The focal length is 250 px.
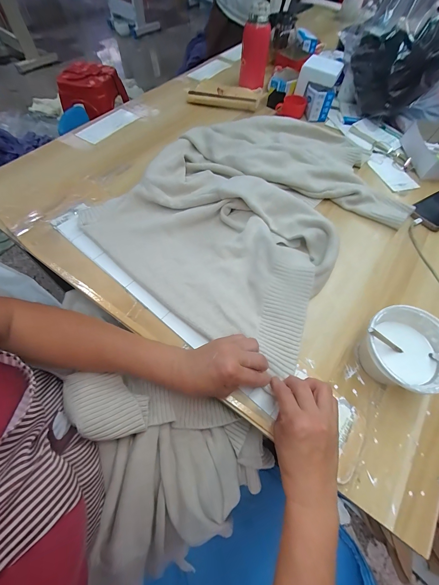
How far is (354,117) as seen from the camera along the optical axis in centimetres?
71.6

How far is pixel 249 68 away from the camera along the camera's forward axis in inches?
29.58

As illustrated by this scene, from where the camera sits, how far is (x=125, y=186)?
60.1cm

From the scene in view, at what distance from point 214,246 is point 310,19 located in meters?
1.294

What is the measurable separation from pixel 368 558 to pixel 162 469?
0.987 meters

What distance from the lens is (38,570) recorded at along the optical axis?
0.596ft

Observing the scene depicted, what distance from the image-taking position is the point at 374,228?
532 millimetres

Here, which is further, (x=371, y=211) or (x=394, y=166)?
(x=394, y=166)

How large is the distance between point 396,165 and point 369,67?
10.03 inches

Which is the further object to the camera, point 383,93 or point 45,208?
point 383,93

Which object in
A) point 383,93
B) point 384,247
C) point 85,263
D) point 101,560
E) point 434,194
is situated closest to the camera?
point 101,560

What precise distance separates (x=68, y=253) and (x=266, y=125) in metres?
0.585

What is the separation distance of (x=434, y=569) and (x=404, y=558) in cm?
19.7

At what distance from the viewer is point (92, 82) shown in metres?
1.497

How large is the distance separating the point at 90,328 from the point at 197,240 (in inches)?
10.01

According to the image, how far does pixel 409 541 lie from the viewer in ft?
0.933

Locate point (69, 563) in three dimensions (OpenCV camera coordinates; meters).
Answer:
(-0.118, 0.214, 0.198)

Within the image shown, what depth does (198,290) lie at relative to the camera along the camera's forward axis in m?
0.433

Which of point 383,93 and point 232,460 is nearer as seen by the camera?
point 232,460

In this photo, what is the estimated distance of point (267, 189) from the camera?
50.5 centimetres

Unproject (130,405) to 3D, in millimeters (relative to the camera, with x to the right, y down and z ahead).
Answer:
(-120, 152, 339)

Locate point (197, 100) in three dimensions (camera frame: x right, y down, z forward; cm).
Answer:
(-6.7, -57.0, 74.5)

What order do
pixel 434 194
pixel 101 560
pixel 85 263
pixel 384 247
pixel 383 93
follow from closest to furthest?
pixel 101 560, pixel 85 263, pixel 384 247, pixel 434 194, pixel 383 93
